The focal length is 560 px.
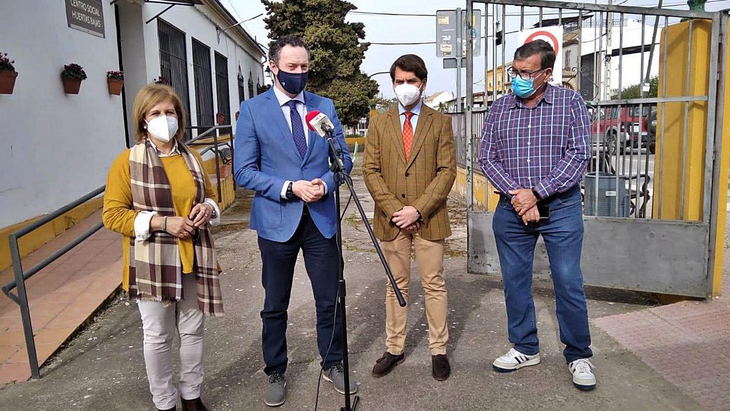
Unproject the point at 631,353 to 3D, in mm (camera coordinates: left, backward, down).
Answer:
(-1702, -3570, 945)

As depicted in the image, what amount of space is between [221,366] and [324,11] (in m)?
22.6

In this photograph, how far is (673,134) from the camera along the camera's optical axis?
438cm

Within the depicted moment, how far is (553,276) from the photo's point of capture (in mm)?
3227

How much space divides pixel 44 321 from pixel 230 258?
230 cm

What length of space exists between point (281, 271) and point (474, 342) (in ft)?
5.11

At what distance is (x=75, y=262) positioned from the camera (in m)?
5.50

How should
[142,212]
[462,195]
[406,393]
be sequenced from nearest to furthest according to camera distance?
[142,212] → [406,393] → [462,195]

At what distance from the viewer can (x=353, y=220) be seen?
28.3 ft

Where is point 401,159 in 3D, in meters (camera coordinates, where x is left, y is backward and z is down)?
(-0.22, -3.29, -0.27)

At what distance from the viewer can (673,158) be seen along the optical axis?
442 centimetres

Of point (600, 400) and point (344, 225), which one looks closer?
point (600, 400)

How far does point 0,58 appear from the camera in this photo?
202 inches

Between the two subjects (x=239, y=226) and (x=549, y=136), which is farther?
(x=239, y=226)

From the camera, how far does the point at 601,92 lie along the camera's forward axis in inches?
172

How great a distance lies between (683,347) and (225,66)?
15.6 m

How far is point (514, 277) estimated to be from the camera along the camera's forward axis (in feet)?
11.0

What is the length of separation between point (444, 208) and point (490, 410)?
1.14 meters

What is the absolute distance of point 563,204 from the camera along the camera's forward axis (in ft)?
10.3

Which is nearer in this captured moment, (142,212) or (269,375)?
(142,212)

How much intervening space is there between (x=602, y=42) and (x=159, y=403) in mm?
3932

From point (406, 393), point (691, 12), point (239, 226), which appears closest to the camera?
point (406, 393)

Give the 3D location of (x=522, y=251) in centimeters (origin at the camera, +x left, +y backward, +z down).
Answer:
(-93, -330, 27)
